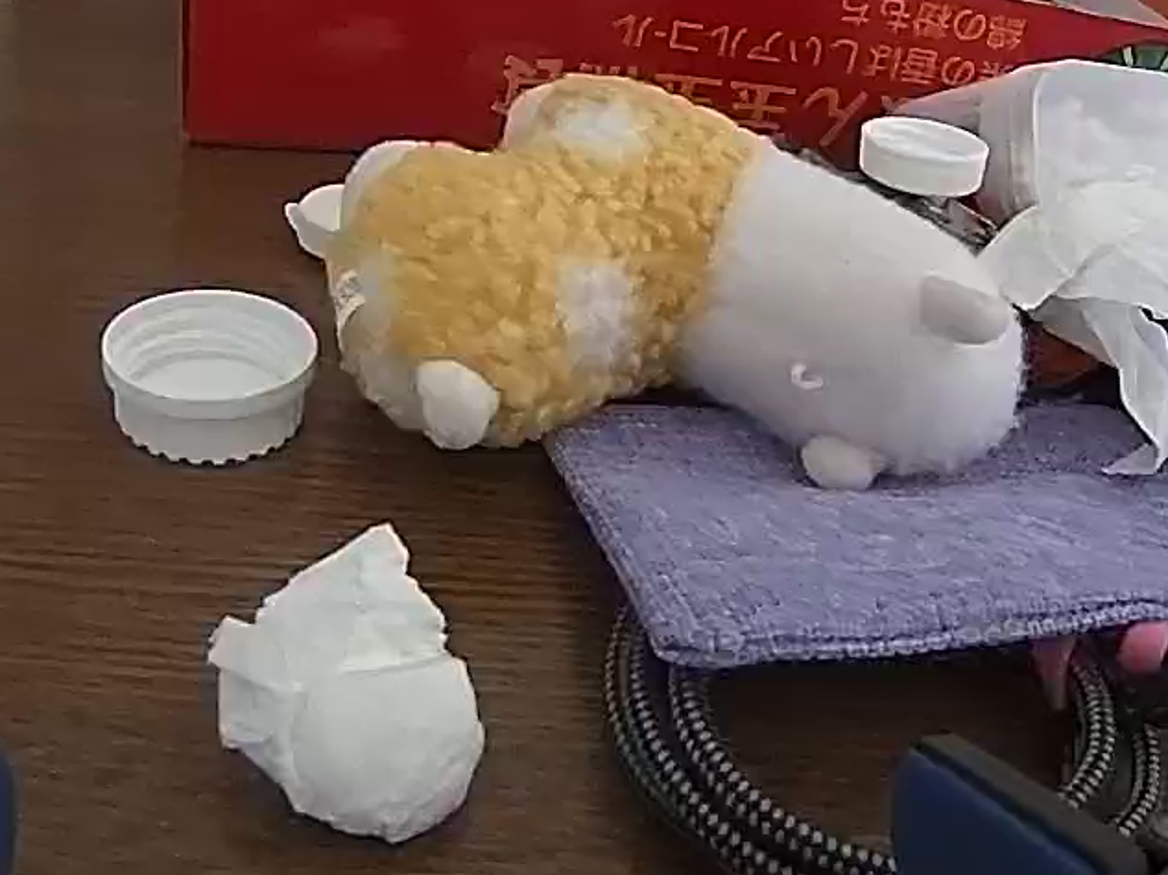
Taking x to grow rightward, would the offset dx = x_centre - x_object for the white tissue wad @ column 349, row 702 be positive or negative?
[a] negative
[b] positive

b

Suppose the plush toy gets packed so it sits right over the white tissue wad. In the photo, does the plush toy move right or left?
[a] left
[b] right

a

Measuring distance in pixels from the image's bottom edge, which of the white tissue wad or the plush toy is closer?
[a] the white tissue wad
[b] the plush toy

a

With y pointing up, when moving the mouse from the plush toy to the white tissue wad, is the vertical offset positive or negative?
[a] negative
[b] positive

a

